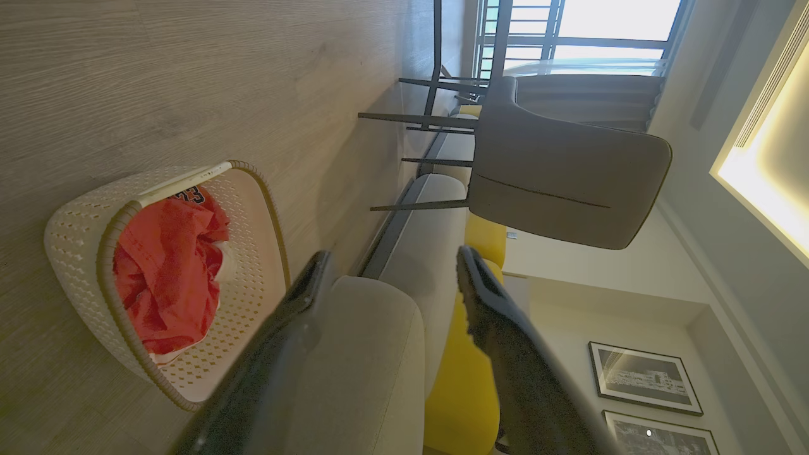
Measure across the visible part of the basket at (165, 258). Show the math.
True size ≈ 24.8 cm
Edges: (101, 344), (239, 161)
Size in pixels = √((239 − 101)² + (344 − 161)²) = 229 px
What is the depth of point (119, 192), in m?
0.31
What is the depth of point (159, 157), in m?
0.43
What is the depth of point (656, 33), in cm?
308.4
